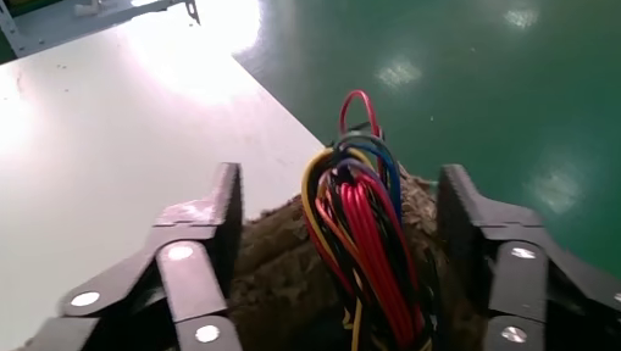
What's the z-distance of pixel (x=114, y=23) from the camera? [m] 1.433 m or so.
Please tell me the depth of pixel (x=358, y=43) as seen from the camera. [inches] About 82.8 in from the camera.
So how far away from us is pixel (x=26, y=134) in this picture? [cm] Approximately 66.5 cm.
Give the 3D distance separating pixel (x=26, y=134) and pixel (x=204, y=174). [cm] Somewhere around 25.1 cm.
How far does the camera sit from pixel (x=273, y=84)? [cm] I'd say 197.5 cm.
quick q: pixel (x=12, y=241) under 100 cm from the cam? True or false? True
